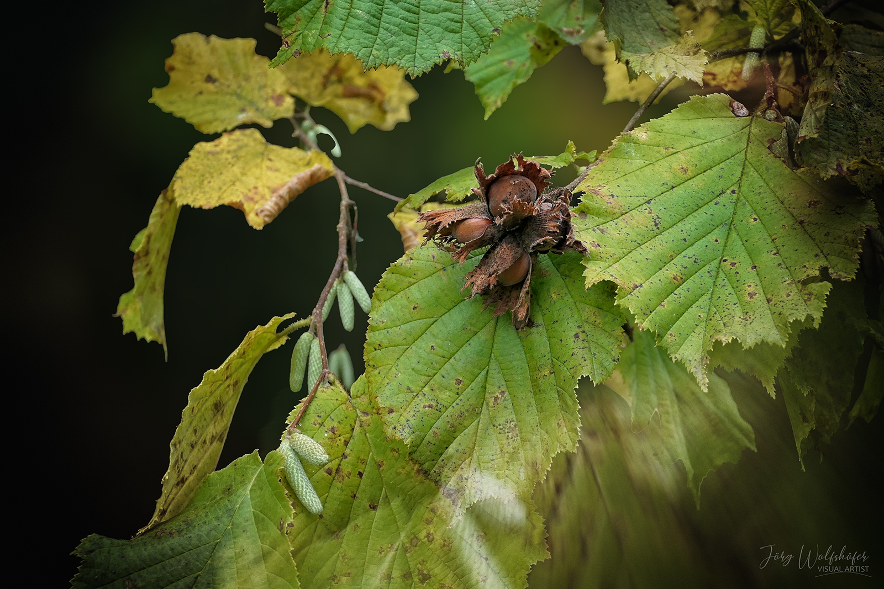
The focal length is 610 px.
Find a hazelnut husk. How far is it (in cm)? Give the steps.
Position in the image: (506, 233)
Opposite edges: (485, 307), (531, 160)
Apparent span = √((531 − 485)² + (307 − 160)²) = 154 px
Actual span ≈ 4.4 cm
Depth = focal length × actual span ÷ apparent span = 610 × 4.4 ÷ 154 = 17.4 cm
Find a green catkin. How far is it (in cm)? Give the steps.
Position in the image: (300, 479)
Opposite edges: (281, 443), (317, 514)
Apparent span = √((317 − 281)² + (514 − 443)²) = 80 px
Actual span ≈ 2.7 cm
Depth = focal length × actual span ÷ apparent span = 610 × 2.7 ÷ 80 = 20.6 cm
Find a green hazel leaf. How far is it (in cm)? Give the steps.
Position in the image: (714, 229)
Opposite edges: (579, 187), (855, 272)
Apparent span = √((855 − 579)² + (272 − 187)²) = 289 px
Actual span ≈ 8.1 cm
Depth = focal length × actual span ÷ apparent span = 610 × 8.1 ÷ 289 = 17.1 cm
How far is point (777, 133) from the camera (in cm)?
18.5
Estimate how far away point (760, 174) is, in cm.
17.9
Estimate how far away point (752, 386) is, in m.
0.200
